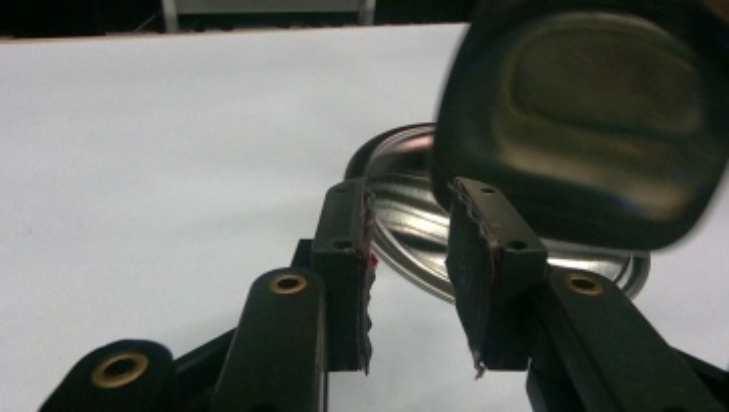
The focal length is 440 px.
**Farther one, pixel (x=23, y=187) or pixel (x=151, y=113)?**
pixel (x=151, y=113)

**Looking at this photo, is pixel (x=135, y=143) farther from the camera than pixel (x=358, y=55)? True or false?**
false

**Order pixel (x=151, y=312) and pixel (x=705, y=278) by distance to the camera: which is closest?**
pixel (x=151, y=312)

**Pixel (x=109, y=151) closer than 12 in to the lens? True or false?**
true

